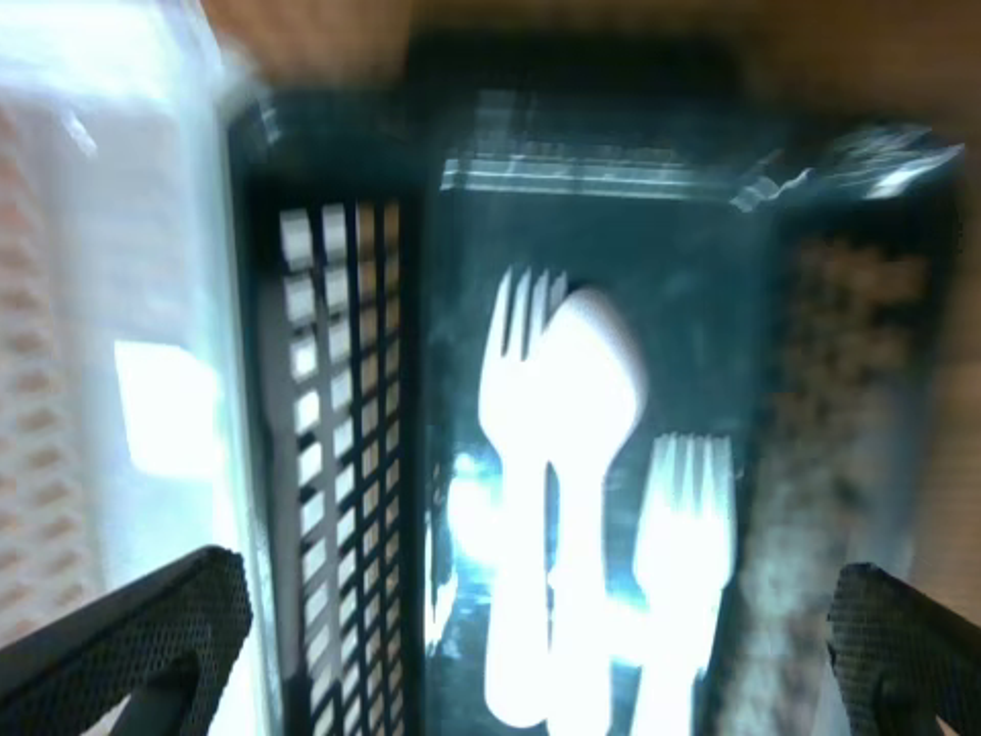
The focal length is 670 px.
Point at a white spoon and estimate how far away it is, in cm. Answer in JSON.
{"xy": [591, 366], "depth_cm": 19.8}
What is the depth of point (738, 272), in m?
0.19
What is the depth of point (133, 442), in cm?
23.8
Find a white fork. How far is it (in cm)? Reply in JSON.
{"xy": [687, 514], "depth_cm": 20.8}
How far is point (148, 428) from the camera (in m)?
0.23
